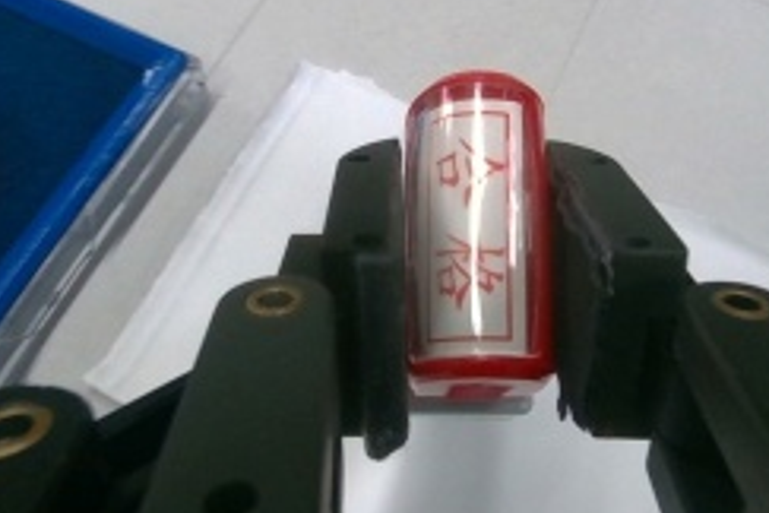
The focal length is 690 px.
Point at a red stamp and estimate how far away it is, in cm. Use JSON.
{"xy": [476, 242], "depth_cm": 9.7}
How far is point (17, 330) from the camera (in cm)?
15.7
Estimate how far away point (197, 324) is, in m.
0.168
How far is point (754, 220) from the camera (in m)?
0.197
